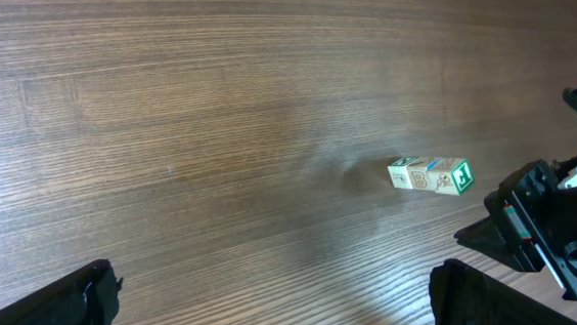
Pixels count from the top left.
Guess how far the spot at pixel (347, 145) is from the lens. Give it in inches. roughly 15.5 inches
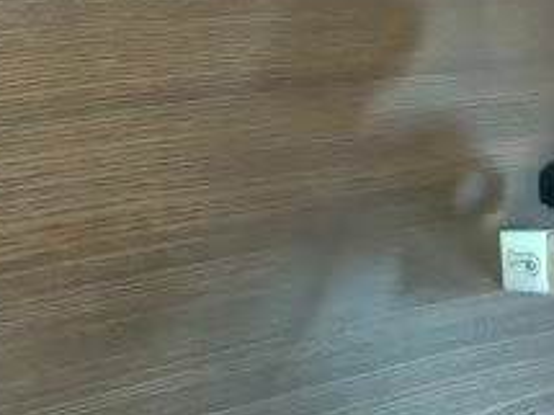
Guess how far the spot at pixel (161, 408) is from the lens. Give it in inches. roughly 13.5 inches
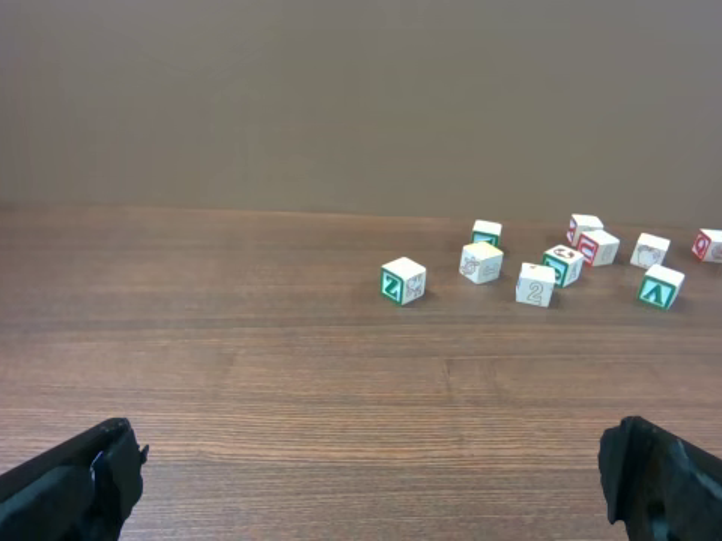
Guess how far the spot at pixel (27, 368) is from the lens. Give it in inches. roughly 14.1 inches
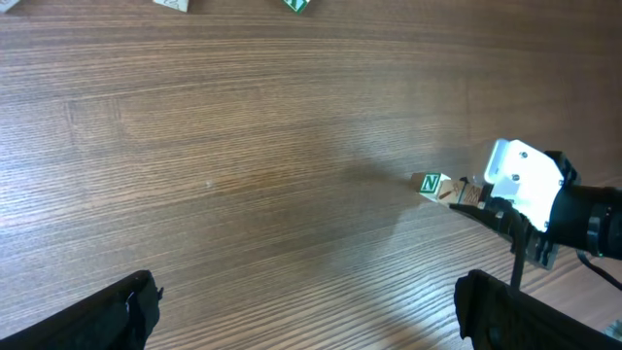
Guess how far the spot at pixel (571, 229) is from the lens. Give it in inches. roughly 10.2 inches
